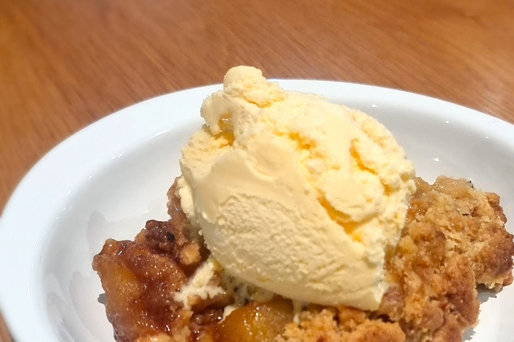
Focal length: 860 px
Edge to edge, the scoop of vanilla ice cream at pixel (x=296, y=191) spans 0.060m.
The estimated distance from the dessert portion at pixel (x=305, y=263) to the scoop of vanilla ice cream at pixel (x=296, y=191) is 0.020m.
